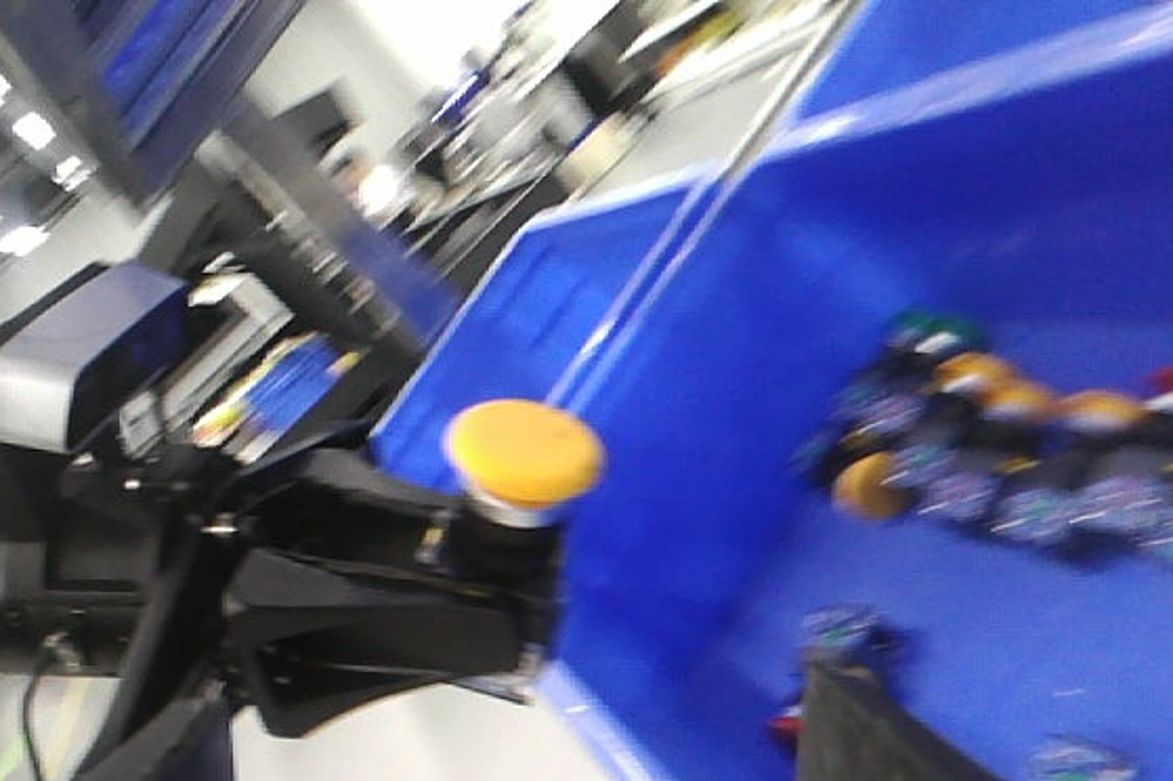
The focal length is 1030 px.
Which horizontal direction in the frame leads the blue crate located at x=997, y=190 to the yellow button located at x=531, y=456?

left

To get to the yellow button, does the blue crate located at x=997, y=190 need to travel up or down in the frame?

down

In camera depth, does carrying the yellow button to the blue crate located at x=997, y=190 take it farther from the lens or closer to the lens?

farther

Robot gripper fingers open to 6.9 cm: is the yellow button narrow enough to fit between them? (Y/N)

Y

